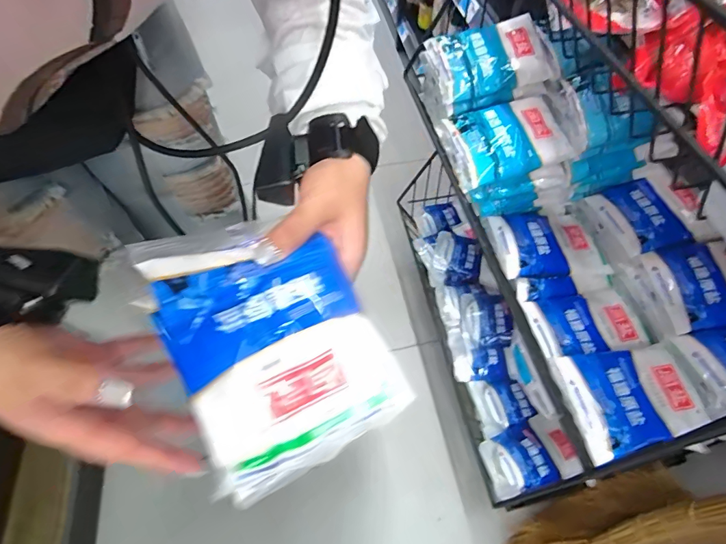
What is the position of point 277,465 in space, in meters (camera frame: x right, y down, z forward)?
(-0.047, 0.108, 0.240)

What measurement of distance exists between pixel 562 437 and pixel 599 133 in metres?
0.439

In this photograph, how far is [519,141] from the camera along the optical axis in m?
0.517

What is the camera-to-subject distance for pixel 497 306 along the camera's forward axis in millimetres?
724

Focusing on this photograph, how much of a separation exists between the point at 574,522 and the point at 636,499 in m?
0.118

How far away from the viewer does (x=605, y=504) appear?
2.010 ft

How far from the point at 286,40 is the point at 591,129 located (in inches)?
15.36

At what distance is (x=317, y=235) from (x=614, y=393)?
1.279 ft

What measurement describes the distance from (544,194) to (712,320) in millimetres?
259

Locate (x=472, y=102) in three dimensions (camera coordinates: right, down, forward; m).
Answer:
(0.152, -0.233, 0.562)

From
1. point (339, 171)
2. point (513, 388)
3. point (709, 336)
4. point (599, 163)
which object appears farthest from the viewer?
point (513, 388)

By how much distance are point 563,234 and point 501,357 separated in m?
0.231

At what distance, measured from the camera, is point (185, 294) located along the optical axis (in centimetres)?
26.6

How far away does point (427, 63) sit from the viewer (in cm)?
60.6

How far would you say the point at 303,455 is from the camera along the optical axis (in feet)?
0.805

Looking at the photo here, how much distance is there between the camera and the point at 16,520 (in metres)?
0.650

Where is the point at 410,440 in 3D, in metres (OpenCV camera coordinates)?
(0.097, 0.335, 0.827)

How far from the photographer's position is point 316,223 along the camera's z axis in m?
0.287

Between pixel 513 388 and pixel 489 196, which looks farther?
pixel 513 388

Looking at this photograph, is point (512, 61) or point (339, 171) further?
point (512, 61)

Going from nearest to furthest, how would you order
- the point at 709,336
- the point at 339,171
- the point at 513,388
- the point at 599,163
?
the point at 339,171
the point at 709,336
the point at 599,163
the point at 513,388

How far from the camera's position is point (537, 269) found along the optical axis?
0.559 metres

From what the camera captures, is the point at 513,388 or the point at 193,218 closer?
the point at 193,218
